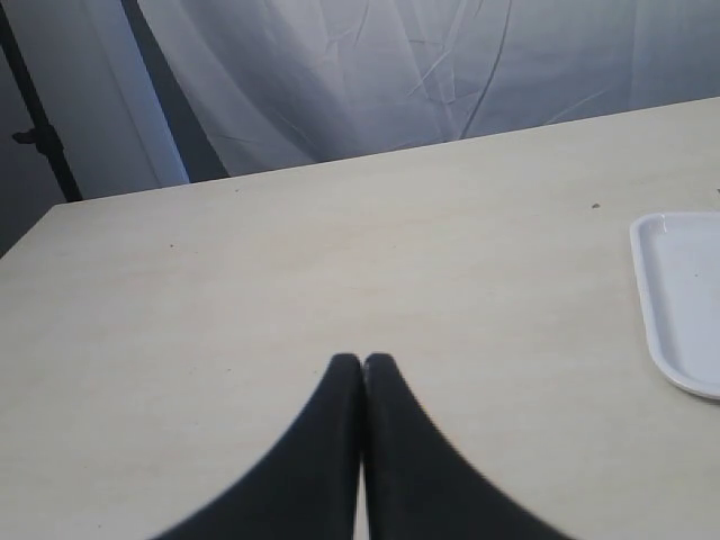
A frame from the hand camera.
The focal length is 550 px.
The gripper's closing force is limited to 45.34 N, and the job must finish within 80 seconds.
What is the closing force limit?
The gripper's closing force is limited to 45.34 N.
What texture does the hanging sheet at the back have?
Creased and wrinkled
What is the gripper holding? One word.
Nothing
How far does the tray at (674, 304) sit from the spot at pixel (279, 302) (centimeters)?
28.2
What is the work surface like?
It is a pale, light wood-coloured tabletop.
